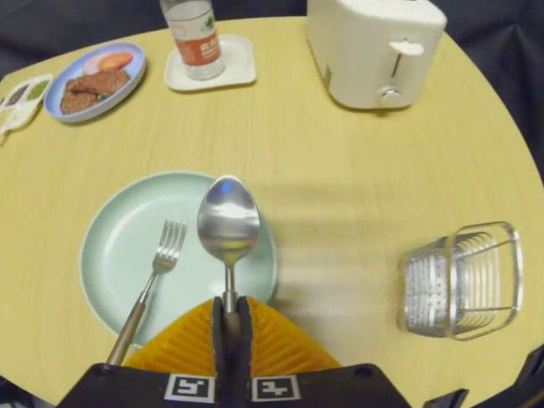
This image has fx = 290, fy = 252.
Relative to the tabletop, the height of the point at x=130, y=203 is 0.015 m.
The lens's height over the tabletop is 0.278 m.
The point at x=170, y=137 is 0.000 m above the tabletop.
